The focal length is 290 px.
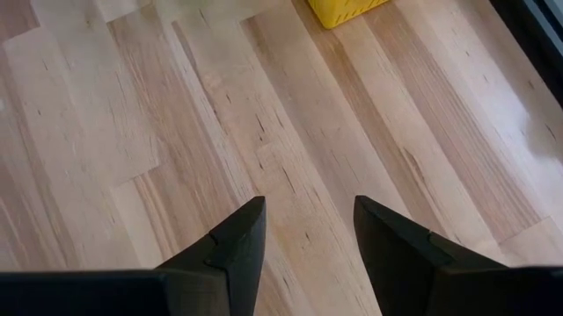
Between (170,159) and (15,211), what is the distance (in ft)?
0.354

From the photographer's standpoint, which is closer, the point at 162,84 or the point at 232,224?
the point at 232,224

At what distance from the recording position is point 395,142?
0.667 feet

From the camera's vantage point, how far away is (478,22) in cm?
21.9

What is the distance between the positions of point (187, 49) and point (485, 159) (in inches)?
9.08

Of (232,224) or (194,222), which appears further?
(194,222)

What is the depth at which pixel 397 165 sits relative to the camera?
201 millimetres

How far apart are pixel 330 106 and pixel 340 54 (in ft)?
0.136

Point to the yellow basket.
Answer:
(342, 10)

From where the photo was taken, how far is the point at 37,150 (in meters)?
0.197

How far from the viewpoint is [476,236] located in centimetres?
19.5

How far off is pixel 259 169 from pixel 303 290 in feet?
0.280

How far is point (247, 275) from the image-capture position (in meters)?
0.076

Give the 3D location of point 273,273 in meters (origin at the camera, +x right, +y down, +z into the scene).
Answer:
(-0.010, 0.076, 0.188)

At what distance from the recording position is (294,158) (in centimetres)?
20.0

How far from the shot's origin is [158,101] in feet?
0.670

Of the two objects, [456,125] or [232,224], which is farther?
[456,125]

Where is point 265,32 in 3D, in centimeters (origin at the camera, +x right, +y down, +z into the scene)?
(-1.7, -9.5, 21.4)
